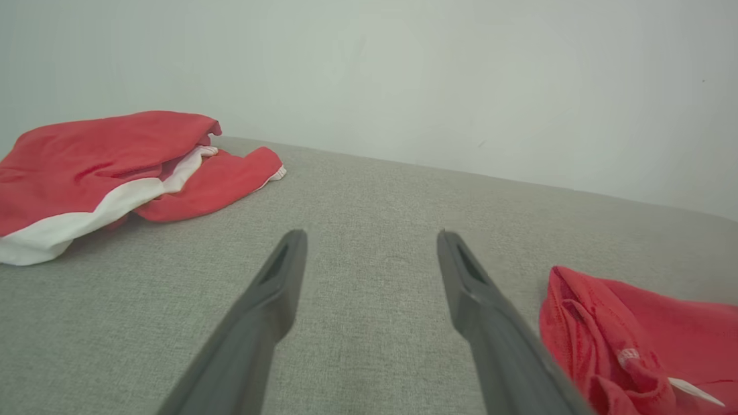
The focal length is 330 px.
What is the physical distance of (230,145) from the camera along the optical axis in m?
0.441

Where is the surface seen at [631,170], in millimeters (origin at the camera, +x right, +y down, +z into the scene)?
(562, -79, 697)

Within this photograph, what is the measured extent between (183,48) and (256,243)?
0.497m

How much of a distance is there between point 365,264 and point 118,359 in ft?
0.559

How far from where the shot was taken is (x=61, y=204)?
0.720 ft

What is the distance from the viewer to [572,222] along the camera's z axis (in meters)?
0.381

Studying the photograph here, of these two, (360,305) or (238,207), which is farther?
(238,207)

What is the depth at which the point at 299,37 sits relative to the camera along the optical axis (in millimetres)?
569

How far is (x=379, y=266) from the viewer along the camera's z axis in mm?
259

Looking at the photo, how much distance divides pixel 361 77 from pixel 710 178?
2.637 ft

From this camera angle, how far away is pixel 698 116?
0.645 m

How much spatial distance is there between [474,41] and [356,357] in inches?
22.63

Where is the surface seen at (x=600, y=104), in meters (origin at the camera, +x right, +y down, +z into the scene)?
(0.444, -0.198, 0.632)

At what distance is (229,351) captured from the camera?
2.46 inches

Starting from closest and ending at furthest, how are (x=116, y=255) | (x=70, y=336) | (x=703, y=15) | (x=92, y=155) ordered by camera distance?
(x=70, y=336) < (x=116, y=255) < (x=92, y=155) < (x=703, y=15)

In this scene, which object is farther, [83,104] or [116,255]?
[83,104]

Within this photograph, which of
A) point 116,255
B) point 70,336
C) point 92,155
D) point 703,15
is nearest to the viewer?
point 70,336

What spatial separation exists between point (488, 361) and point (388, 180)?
338 millimetres

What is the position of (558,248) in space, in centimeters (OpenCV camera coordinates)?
(18.9, 4.1, 32.3)

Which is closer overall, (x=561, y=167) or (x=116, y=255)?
(x=116, y=255)

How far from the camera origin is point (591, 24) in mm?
571

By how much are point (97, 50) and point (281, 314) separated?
74.0cm

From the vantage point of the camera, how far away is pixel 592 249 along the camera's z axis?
1.094ft
